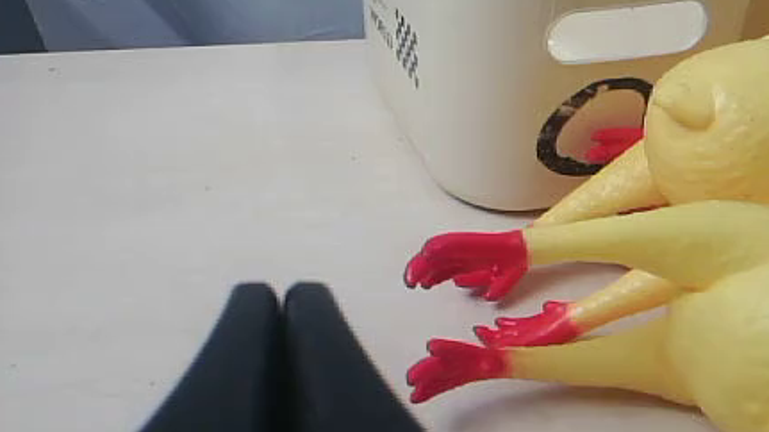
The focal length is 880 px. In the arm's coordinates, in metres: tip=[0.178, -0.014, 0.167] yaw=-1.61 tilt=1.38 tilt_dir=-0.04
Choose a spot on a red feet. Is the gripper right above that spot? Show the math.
Red feet: pixel (473, 259)
Going straight down, the gripper lands: below the image
Offset right in the image ~ 0.068 m
Offset up in the image ~ 0.160 m
Image right, in the arm's axes = (cos(yaw), sin(yaw)) = (cos(-1.61), sin(-1.61)) = (-0.039, -0.999)
Image up, in the arm's axes = (-sin(yaw), cos(yaw)) = (0.999, -0.039)
Move = offset right * image right + offset up * image up = 0.068 * (-0.039, -0.999) + 0.160 * (0.999, -0.039) = (0.157, -0.074) m
Target = tip + move = (0.178, -0.014) + (0.157, -0.074) = (0.335, -0.088) m
Distance to move = sqrt(0.157**2 + (-0.074)**2) = 0.174 m
Lined up (within 0.02 m)? 0.174 >= 0.02, so no
